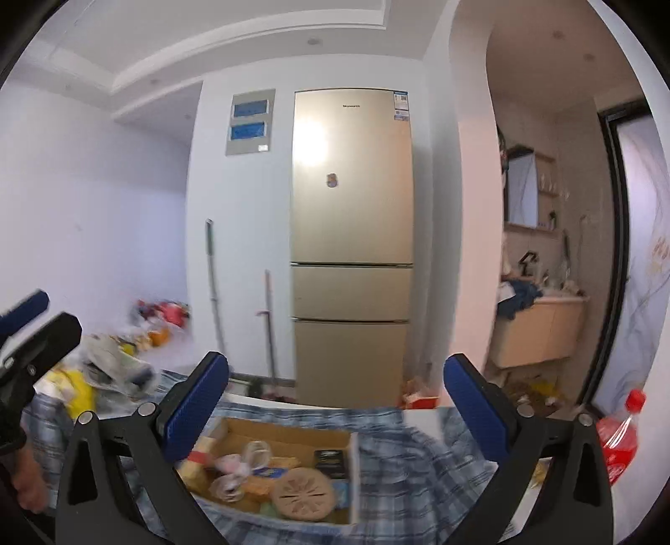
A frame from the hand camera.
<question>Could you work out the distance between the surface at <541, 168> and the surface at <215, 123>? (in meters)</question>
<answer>2.41 meters</answer>
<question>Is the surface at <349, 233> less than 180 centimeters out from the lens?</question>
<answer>yes</answer>
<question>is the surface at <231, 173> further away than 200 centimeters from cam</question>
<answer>no</answer>
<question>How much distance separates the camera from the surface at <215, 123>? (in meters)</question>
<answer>That's 1.46 meters.</answer>
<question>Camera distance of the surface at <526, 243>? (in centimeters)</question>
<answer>About 142 centimeters from the camera.</answer>
